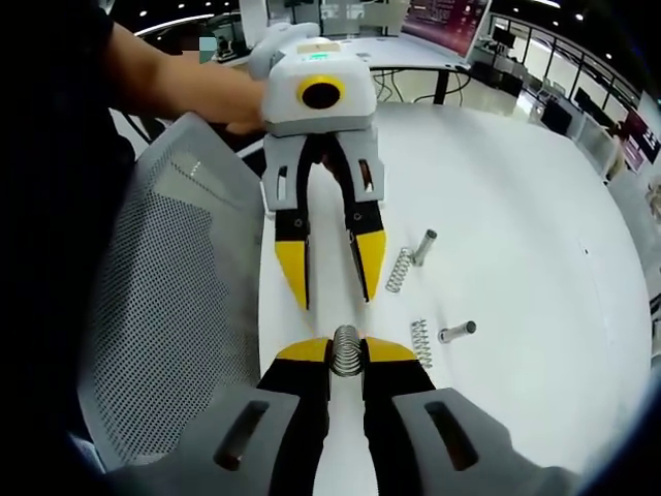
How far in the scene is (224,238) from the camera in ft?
0.784

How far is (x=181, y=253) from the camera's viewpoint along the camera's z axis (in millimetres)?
179

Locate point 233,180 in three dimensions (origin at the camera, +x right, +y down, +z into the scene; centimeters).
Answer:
(-14.2, -8.9, 26.6)

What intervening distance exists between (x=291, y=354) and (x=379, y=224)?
0.326 feet

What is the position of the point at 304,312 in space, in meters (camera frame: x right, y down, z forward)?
(-0.036, 0.069, 0.219)

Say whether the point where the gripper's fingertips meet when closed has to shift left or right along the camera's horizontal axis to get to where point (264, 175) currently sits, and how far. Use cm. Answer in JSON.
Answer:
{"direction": "left", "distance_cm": 5.6}

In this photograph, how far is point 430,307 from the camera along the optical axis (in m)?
0.211

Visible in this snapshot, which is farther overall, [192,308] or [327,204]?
[327,204]

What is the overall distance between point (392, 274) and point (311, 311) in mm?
96

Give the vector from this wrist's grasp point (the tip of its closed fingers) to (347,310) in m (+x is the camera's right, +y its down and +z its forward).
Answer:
(0.005, 0.004, 0.092)

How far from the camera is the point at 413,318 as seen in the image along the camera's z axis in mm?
207

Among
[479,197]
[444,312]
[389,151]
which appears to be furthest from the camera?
[389,151]

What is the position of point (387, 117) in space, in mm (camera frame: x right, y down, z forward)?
(108, -282, 415)

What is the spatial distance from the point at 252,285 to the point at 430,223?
24.1 centimetres

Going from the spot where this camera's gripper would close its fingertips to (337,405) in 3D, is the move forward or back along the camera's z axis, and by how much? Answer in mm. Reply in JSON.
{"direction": "forward", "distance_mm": 42}

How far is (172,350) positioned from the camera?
0.452 ft

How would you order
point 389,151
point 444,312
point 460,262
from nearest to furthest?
point 444,312 → point 460,262 → point 389,151

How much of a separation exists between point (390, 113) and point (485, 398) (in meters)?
0.542

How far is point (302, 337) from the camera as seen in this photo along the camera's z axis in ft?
0.672

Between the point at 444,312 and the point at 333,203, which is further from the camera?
the point at 333,203

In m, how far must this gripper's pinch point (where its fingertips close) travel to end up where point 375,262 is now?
0.059

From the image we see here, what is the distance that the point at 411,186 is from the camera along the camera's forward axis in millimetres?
300

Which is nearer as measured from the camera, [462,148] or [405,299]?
[405,299]

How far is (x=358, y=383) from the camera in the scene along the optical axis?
0.178m

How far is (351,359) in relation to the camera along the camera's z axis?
0.108m

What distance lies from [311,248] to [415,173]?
20.0 centimetres

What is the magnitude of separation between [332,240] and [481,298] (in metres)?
0.193
